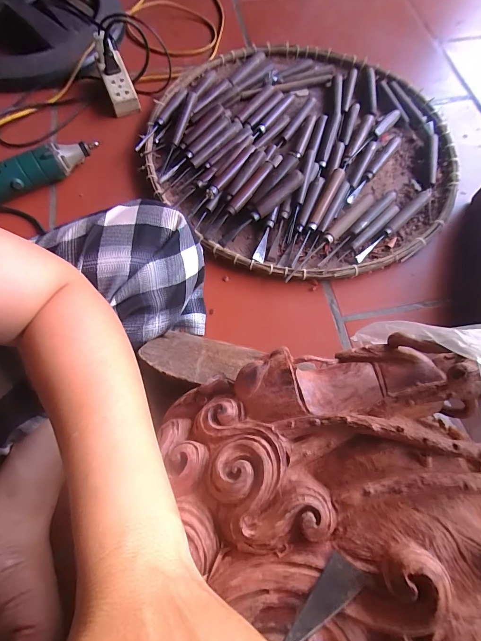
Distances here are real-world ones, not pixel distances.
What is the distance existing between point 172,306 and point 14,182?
36.0 cm

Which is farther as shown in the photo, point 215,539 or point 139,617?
point 215,539

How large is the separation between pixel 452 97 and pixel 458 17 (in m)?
0.241

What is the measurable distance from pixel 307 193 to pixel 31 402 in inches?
18.10

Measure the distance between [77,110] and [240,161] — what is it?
35.6 cm

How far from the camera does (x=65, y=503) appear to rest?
344 millimetres

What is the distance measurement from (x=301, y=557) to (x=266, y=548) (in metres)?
0.020

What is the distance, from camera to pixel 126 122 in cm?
57.1

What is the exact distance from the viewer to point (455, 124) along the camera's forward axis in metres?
0.566

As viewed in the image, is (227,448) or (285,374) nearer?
(227,448)

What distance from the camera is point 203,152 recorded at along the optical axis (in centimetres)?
51.6

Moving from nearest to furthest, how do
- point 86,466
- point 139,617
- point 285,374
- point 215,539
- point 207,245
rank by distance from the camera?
point 139,617 → point 86,466 → point 215,539 → point 285,374 → point 207,245

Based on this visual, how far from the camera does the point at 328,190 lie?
1.641 feet

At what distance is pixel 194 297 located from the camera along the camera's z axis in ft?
1.501

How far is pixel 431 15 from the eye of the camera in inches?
26.91

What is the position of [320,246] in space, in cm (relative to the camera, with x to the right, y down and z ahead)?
(12.2, -11.4, 48.6)

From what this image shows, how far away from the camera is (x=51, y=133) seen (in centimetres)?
57.0

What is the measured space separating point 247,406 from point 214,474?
54 mm

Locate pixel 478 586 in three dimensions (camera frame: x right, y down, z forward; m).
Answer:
(0.116, 0.129, 0.161)

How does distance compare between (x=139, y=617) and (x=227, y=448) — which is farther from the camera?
(x=227, y=448)

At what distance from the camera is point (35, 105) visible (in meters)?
0.569

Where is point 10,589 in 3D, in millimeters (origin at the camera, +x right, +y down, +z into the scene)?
(-217, 253, 305)

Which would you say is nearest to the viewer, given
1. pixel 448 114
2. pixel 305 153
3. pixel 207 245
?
pixel 207 245
